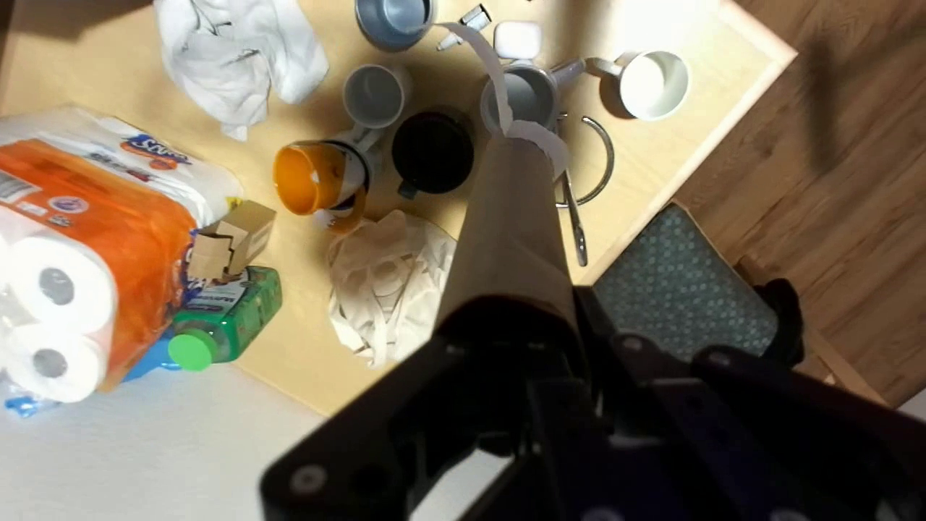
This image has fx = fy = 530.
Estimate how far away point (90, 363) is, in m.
0.590
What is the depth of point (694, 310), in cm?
112.6
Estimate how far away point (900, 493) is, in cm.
8.9
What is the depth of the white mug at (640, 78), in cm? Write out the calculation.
Real size ~ 7.7 cm
Endpoints: (639, 52), (644, 119)
Size in the image = sqrt((644 - 639)**2 + (119 - 52)**2) = 67 px
Depth = focal length * real size / size in the image = 530 * 7.7 / 67 = 60.9 cm
